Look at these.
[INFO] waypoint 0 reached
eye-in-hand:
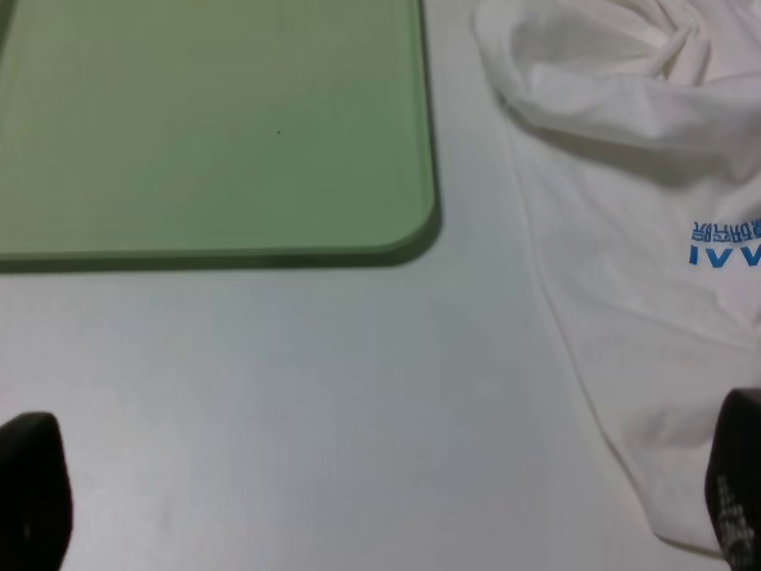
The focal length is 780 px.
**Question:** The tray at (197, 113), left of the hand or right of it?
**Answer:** left

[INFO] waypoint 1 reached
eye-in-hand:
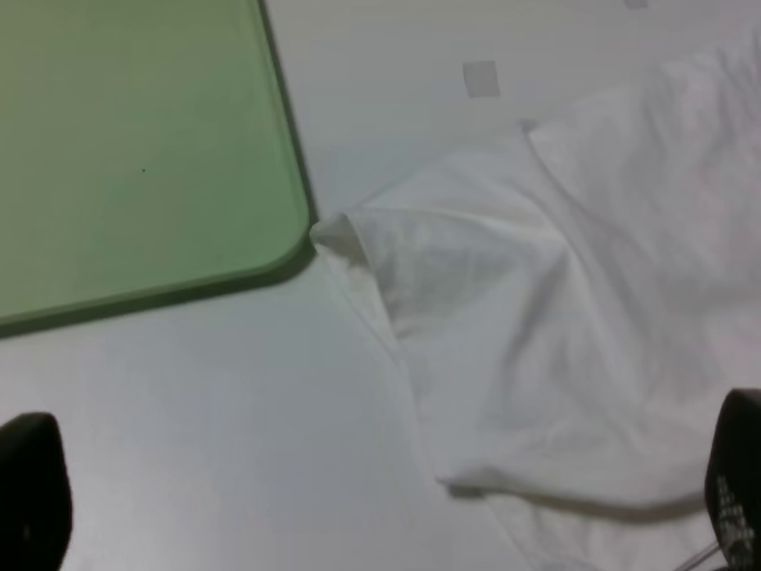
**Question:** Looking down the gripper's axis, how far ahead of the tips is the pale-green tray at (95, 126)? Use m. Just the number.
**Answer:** 0.348

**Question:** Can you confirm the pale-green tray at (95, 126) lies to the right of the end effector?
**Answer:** No

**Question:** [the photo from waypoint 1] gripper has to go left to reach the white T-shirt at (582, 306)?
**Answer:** No

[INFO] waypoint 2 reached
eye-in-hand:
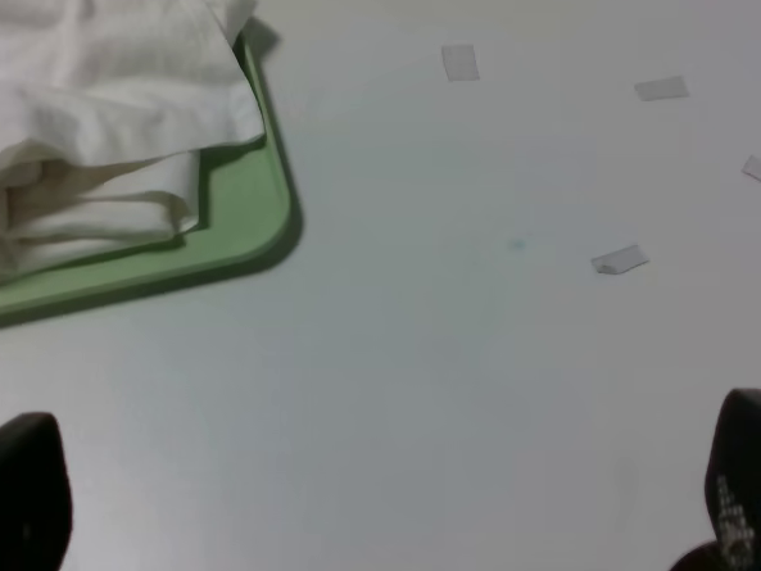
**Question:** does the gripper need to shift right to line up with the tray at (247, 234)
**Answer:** No

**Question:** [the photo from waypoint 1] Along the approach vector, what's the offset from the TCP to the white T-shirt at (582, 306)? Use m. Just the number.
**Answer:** 0.257

